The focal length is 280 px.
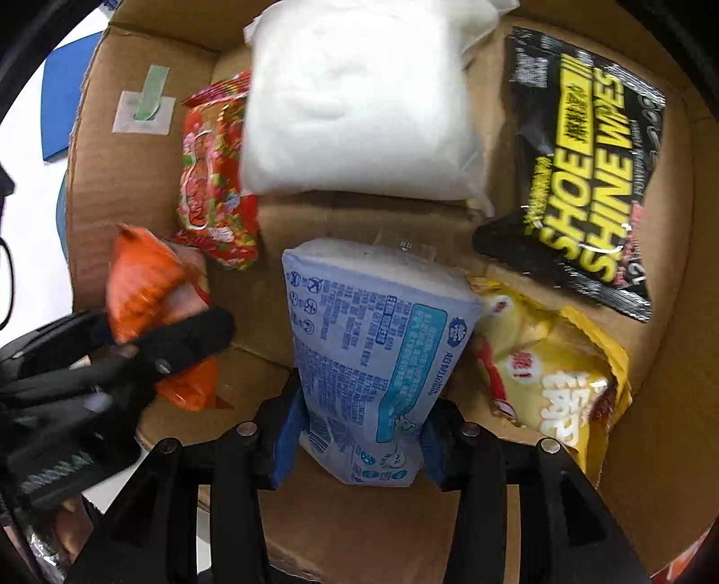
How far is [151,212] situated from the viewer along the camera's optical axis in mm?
151

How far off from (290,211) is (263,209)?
0.021m

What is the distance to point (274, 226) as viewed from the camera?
0.511 feet

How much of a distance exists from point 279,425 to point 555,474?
3.28 inches

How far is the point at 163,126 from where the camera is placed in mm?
127

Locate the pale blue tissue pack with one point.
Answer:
[373,360]

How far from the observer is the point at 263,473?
61 mm

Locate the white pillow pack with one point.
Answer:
(360, 103)

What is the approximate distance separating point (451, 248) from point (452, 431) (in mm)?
81

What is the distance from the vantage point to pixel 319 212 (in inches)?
5.63

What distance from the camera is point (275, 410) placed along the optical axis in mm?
84

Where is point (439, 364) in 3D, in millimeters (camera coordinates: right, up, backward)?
(23, -17, -74)

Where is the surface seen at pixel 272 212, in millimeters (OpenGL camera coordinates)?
(-52, 54, -154)

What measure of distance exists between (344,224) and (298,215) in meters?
0.030

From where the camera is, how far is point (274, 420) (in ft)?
0.262

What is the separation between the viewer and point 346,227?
13.9 cm

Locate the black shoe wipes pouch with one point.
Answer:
(589, 166)

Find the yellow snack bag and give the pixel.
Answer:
(553,373)
